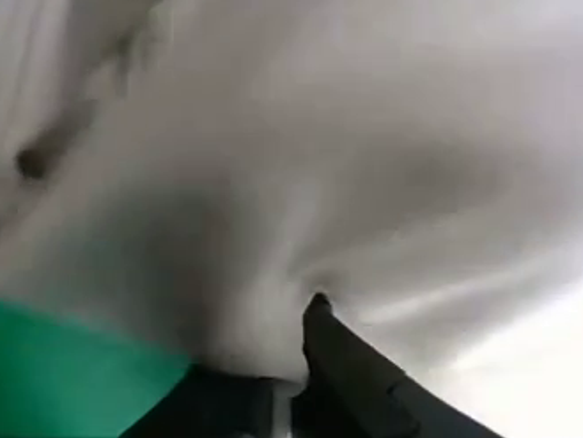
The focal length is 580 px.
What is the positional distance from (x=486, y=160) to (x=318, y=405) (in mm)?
98

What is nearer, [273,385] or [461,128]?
[273,385]

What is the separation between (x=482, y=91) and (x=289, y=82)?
0.053 metres

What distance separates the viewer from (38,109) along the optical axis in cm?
12.0

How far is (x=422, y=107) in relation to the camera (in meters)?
0.147

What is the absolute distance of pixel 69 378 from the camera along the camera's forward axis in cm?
14.2

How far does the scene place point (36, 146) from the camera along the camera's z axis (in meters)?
0.119

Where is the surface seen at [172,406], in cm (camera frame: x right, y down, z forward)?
(-1.4, 2.1, 6.4)

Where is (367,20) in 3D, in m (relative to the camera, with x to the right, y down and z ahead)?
(0.017, -0.047, 0.141)

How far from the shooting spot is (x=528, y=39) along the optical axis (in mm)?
159

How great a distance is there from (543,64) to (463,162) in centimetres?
3.7

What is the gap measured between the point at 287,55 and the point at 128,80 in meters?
0.037

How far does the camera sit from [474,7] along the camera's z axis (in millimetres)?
152

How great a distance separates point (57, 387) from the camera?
0.141 meters

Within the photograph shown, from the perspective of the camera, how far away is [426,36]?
0.148 m

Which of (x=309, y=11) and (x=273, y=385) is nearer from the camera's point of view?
(x=273, y=385)
